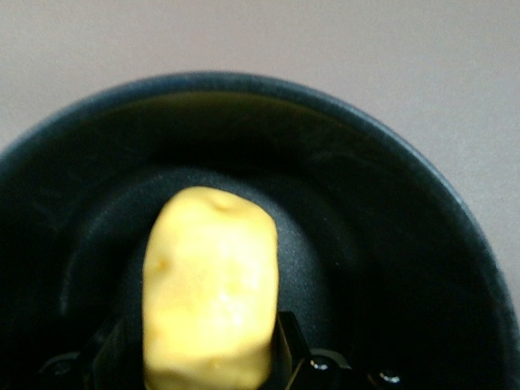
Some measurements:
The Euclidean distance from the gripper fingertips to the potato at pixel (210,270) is 4.6 centimeters.
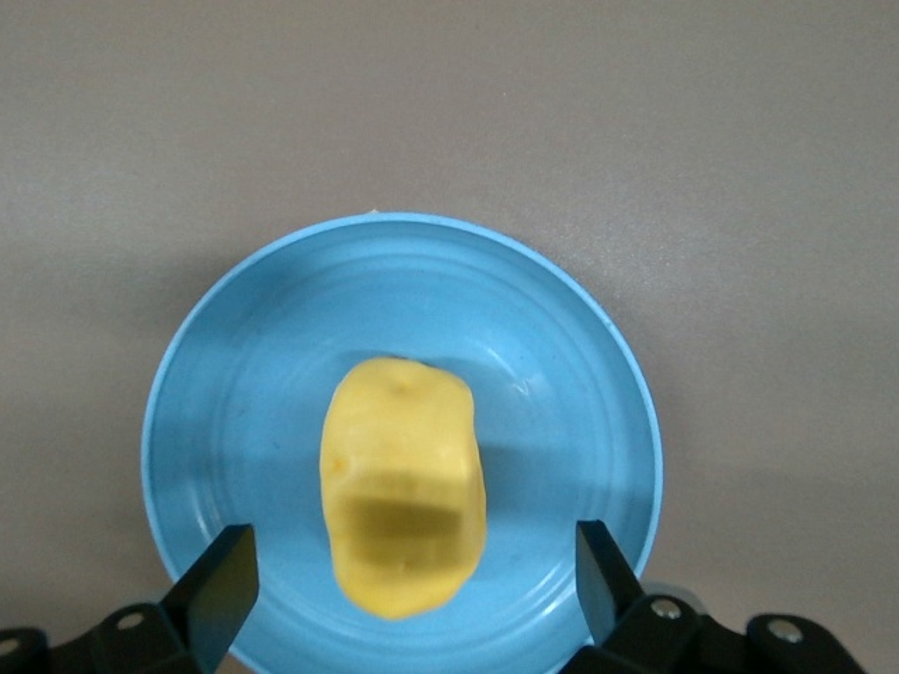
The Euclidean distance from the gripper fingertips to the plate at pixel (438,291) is 9.1 centimeters.
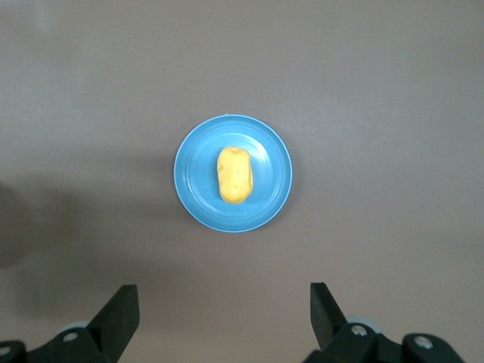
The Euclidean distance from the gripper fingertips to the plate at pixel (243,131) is 35.6 centimeters.
